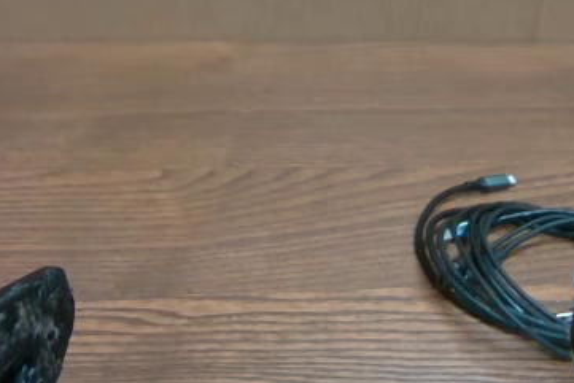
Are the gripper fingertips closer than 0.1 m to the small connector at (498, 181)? No.
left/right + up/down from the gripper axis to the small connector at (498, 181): 0.125 m to the right, 0.138 m down.
